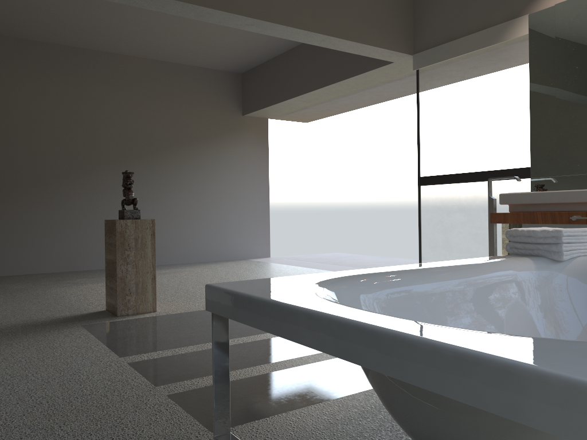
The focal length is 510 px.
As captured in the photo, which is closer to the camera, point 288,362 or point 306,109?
point 288,362

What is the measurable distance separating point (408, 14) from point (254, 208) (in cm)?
414

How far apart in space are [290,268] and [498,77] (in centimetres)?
390

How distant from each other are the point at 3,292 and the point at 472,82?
646cm

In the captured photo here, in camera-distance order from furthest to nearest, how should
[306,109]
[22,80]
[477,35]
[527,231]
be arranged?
1. [306,109]
2. [22,80]
3. [477,35]
4. [527,231]

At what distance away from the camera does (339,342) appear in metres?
1.05

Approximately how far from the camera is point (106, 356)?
2.62 m

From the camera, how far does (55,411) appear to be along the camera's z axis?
1892mm

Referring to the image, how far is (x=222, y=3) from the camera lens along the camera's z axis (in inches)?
156

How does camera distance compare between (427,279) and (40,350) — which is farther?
(40,350)

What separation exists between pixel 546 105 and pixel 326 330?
12.1 feet

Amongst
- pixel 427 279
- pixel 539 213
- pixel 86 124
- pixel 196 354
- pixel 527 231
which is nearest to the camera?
pixel 427 279

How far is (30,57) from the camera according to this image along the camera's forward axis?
21.3 feet

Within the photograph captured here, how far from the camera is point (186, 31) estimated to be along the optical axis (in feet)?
20.7

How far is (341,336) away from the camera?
1.04 metres

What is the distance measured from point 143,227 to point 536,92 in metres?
3.26

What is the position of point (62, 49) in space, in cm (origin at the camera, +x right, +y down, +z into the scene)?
(-305, -218, 671)

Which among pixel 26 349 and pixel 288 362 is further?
pixel 26 349

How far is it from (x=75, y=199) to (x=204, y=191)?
73.6 inches

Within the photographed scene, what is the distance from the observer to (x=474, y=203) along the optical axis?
712cm

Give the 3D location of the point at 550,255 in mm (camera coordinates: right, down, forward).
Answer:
(1179, 185, 2331)

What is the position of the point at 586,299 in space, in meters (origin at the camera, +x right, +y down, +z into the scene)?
(1.29, 0.37, 2.23)

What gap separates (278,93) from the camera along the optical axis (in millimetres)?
7300
